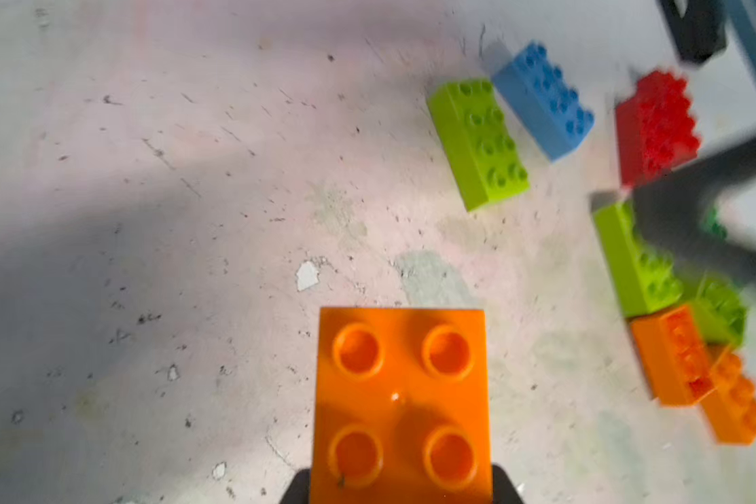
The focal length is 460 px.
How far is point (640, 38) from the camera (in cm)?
40.2
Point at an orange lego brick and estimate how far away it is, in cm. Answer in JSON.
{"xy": [399, 412], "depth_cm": 8.2}
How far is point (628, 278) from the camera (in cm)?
28.2
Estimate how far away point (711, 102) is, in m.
0.44
